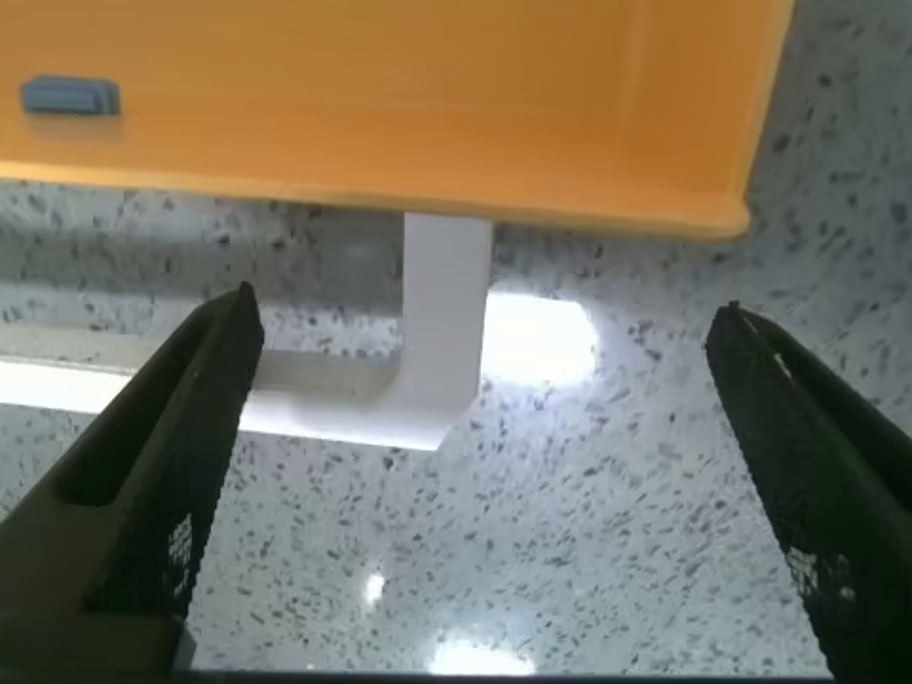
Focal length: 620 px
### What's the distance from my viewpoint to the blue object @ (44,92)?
Approx. 11.5 cm.

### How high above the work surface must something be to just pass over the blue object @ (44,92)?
Approx. 2.1 cm.

